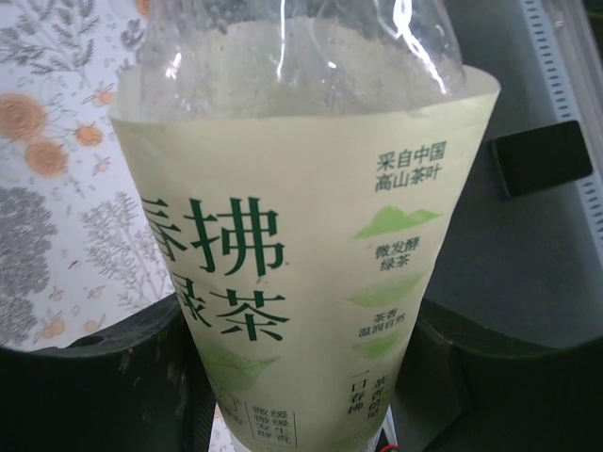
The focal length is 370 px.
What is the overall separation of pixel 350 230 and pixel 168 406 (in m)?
0.06

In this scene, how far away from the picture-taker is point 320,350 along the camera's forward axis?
7.4cm

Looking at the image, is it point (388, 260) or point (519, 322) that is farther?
point (519, 322)

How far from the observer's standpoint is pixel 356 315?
7.1cm

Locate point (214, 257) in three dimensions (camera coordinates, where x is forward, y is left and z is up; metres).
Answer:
(0.062, 0.014, -0.005)

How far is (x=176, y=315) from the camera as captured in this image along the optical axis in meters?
0.09

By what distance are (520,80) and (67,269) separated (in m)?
0.57

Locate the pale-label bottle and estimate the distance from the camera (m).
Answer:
[311, 282], 0.064 m

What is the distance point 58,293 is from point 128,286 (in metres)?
0.05

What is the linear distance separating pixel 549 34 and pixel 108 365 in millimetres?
664

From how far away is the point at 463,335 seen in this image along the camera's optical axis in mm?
79

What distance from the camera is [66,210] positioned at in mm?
310

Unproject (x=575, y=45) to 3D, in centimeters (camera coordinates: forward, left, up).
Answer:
(51.0, -38.7, 25.3)

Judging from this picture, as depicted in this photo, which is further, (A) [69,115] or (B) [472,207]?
(B) [472,207]

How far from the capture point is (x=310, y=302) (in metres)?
0.07

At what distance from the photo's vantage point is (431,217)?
0.06 meters

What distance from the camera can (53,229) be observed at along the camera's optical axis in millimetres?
305

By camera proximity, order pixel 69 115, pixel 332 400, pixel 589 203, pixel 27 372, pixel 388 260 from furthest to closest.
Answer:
pixel 589 203 > pixel 69 115 > pixel 332 400 > pixel 388 260 > pixel 27 372
